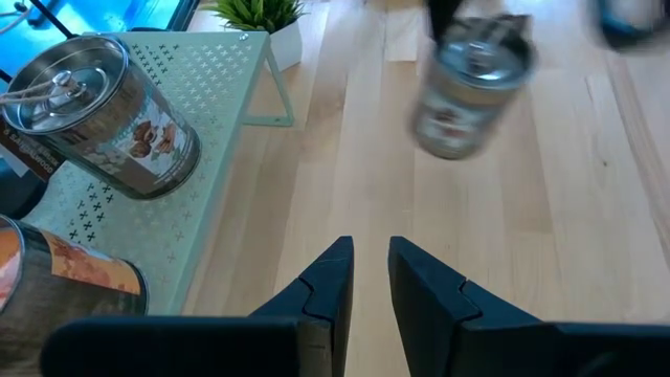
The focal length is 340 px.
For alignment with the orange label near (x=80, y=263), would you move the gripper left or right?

left

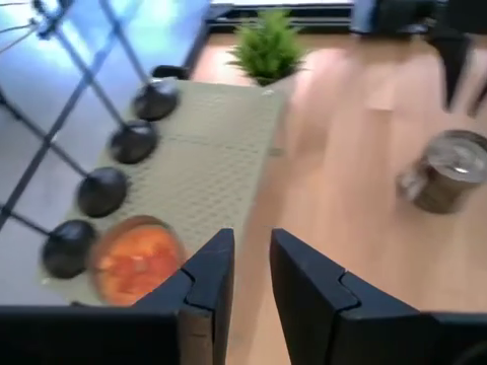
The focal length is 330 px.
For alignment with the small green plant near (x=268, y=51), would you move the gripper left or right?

right

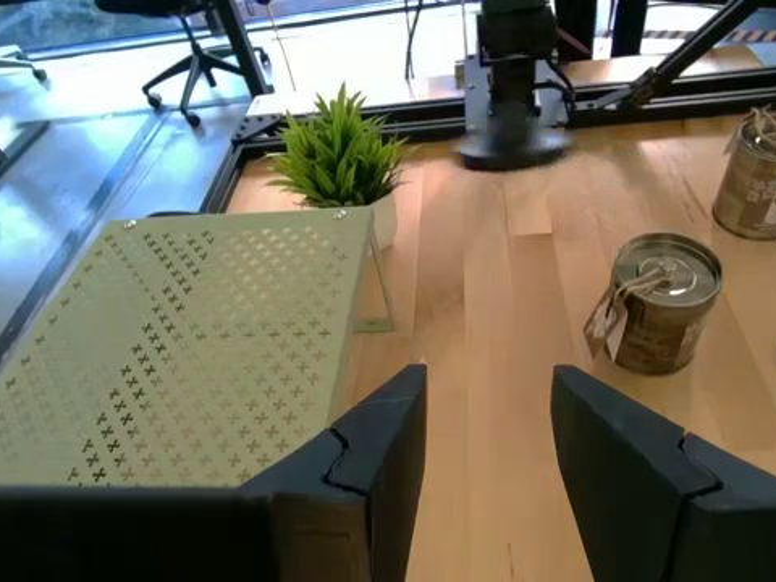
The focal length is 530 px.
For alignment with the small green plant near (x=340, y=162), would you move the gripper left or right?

left

